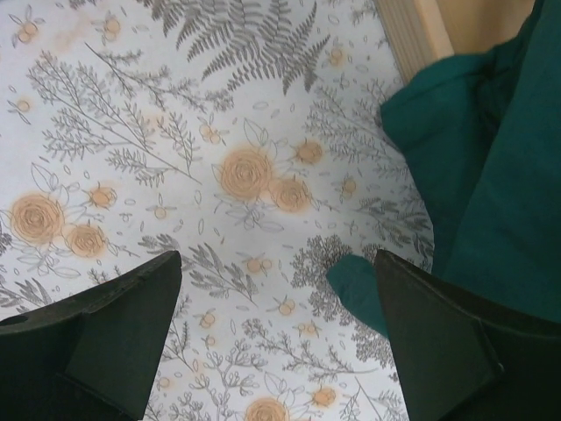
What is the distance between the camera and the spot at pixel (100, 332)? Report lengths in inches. 3.3 in
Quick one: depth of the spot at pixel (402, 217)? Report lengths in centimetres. 30.1 cm
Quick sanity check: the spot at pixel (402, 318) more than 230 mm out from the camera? nope
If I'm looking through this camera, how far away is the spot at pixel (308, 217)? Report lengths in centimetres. 29.4 cm
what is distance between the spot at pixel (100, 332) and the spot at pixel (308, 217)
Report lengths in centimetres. 22.3 cm
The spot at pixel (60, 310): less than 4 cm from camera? nope
